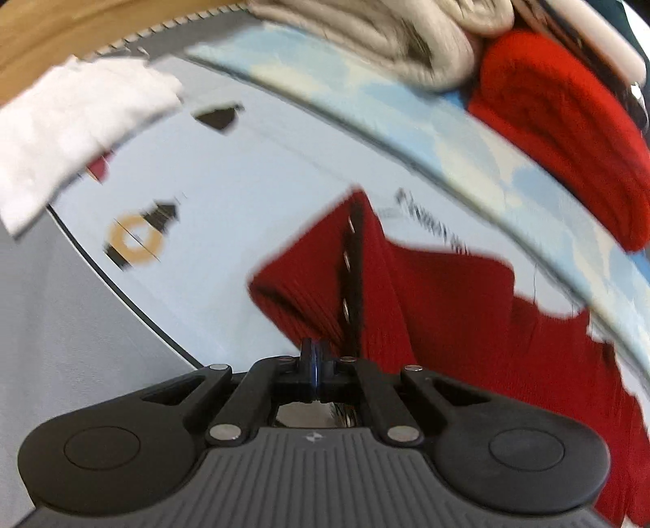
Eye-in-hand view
the spot at pixel (406, 85) minus the spot at pixel (526, 278) depth - 16.1 cm
foreground pick, the spot at pixel (335, 162) vs the spot at pixel (499, 314) - the spot at pixel (499, 314)
the spot at pixel (347, 57) distance to camera - 48.2 cm
the spot at pixel (367, 336) observed depth - 19.2 cm
